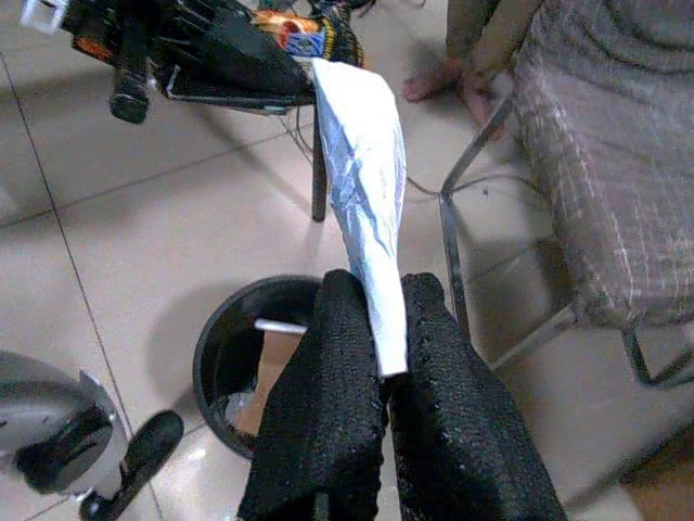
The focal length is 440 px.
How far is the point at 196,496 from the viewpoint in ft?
2.249

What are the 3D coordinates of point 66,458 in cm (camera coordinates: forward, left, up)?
(38.6, 24.5, -17.7)

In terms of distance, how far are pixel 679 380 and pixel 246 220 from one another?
0.931m

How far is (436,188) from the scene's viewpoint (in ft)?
3.419

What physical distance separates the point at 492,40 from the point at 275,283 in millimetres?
757

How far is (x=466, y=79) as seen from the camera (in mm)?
1110

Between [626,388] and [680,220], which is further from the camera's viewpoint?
[626,388]

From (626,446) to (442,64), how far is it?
0.974 meters

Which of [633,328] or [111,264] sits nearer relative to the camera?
[633,328]

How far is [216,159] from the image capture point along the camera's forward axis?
3.366 feet

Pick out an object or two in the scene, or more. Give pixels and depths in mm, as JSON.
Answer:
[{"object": "paper scrap", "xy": [364, 189], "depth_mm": 94}, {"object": "white paper", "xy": [364, 140], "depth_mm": 100}]

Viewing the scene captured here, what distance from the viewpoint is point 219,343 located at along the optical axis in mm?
603

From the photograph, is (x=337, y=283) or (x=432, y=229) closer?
(x=337, y=283)

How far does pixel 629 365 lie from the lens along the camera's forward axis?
0.878m

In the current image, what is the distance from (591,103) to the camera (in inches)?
24.45

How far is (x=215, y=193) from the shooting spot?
3.207 feet

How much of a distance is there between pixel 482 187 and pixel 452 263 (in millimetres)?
237

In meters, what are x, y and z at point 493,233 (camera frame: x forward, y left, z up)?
(0.995, -0.338, 0.052)
